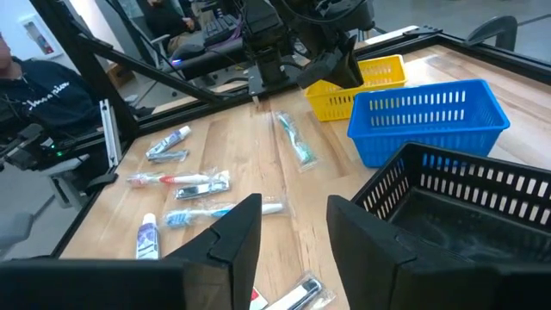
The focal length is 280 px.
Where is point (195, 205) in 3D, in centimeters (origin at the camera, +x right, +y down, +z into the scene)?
(-10.8, 6.8, 39.4)

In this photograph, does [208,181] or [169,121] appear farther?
[169,121]

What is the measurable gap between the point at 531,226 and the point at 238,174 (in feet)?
1.084

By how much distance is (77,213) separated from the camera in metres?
0.497

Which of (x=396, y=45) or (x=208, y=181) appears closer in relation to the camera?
(x=208, y=181)

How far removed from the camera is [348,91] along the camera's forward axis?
0.424 m

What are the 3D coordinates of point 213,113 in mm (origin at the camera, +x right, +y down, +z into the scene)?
(-137, -101, 647)

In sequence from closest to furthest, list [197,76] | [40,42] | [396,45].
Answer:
[396,45] → [197,76] → [40,42]

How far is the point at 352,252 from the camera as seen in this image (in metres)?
0.081

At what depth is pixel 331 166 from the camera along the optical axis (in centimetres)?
37.7

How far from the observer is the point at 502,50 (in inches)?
18.37

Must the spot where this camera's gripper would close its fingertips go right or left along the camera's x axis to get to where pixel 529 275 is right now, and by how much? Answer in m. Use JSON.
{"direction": "right", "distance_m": 0.021}

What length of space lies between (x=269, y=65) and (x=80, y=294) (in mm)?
611

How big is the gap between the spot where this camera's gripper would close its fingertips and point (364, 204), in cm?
16.5

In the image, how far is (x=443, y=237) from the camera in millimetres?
249

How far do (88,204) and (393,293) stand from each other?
1.793 feet

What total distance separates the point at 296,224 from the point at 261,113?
0.311 meters

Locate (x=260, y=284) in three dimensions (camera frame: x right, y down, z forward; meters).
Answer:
(-0.012, 0.122, 0.267)

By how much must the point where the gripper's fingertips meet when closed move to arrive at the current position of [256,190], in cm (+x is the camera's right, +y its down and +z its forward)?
(-3.2, 2.7, 27.3)

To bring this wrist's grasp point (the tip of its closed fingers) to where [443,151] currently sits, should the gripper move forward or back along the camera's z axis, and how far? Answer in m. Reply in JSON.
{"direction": "forward", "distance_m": 0.153}

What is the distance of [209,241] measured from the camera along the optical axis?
67mm

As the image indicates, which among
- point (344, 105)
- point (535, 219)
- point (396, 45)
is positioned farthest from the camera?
point (396, 45)

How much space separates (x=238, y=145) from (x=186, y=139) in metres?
0.145

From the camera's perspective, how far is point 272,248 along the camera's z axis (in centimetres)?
29.8

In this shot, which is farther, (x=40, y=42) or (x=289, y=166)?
(x=40, y=42)

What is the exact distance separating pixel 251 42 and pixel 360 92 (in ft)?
0.886

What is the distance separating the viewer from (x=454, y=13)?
318.4cm
